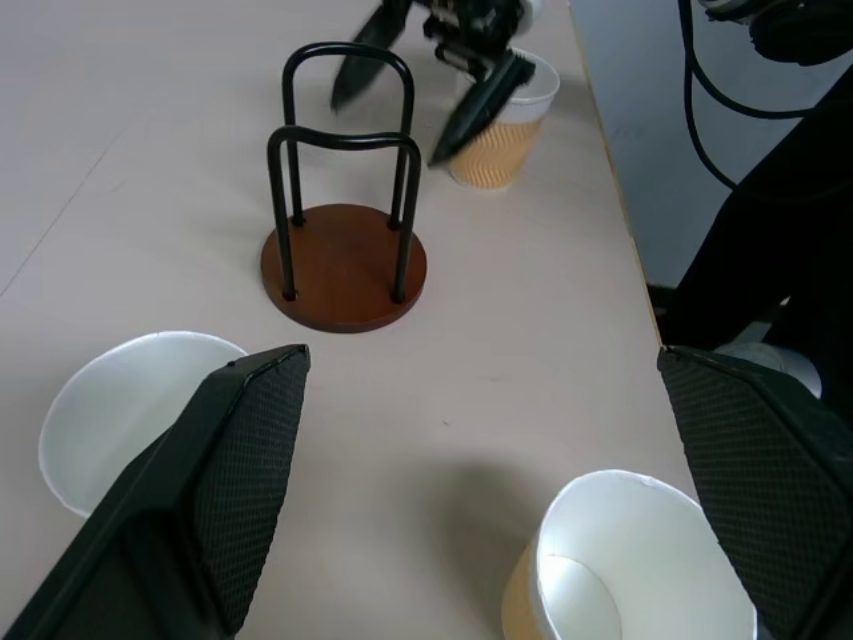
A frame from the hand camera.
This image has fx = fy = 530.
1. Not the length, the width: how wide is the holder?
approx. 0.069 meters
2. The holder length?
approx. 0.151 meters
